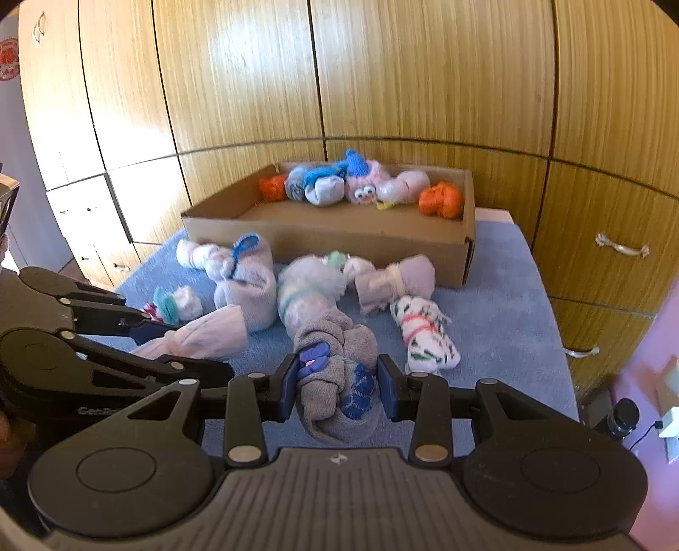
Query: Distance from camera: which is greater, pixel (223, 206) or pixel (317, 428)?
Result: pixel (223, 206)
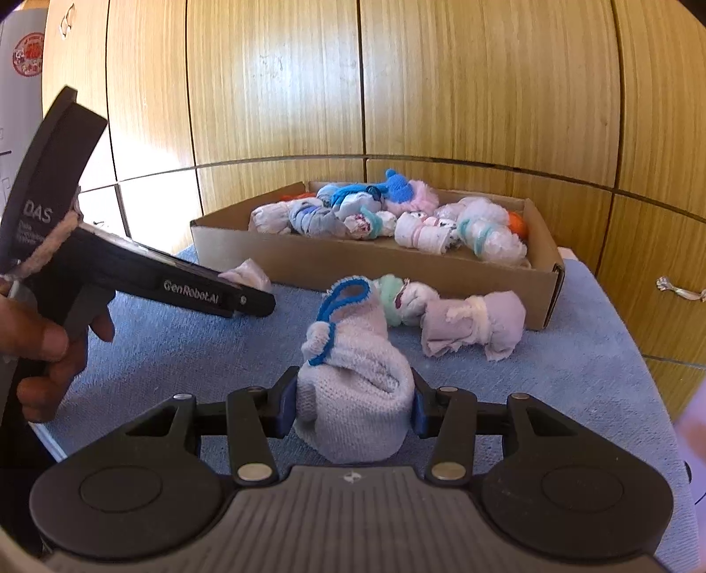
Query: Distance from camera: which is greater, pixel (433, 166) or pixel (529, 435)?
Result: pixel (433, 166)
